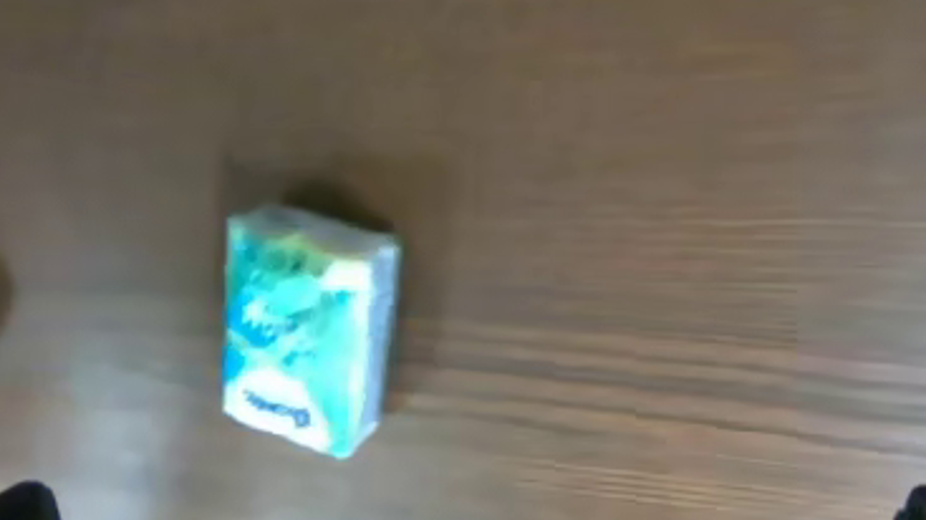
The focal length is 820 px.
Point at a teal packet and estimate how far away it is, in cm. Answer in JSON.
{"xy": [314, 268], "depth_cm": 25.1}
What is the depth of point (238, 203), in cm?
29.1
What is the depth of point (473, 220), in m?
0.260
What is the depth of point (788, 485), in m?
0.248
